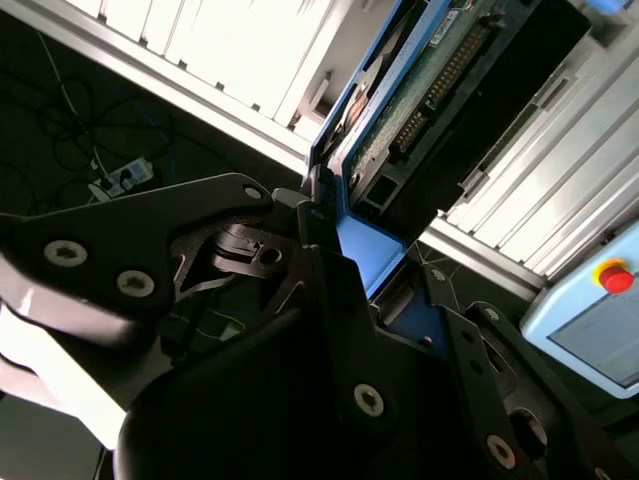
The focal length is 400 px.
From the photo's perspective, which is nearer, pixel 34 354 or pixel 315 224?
pixel 34 354

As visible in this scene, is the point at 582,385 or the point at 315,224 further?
the point at 582,385

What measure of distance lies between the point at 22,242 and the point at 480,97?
11.3 centimetres

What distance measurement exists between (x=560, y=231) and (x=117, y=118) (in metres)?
1.252

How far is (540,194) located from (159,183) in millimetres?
1203

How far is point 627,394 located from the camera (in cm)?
53.7

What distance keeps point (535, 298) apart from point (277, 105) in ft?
1.310

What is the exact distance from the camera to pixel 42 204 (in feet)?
4.515

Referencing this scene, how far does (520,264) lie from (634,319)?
0.150 m

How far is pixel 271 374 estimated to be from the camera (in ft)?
0.232

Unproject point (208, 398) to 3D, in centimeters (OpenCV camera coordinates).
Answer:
(-1.7, 2.5, 6.2)

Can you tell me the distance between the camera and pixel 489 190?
0.432 meters

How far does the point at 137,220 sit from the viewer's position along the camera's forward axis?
8.2 centimetres

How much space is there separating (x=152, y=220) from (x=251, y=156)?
1.241m

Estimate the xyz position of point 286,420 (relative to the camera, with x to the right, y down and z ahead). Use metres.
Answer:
(-0.005, 0.030, 0.064)

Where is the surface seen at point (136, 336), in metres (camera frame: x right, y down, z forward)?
(-0.031, 0.017, 0.067)

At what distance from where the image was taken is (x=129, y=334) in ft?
0.218

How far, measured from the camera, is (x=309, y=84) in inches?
14.97

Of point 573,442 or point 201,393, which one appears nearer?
point 201,393

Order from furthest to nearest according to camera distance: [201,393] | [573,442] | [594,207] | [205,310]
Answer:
[205,310]
[594,207]
[573,442]
[201,393]

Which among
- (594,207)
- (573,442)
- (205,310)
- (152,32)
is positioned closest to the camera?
(573,442)

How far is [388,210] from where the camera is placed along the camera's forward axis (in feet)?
0.429

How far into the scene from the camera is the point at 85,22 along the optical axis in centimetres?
36.1
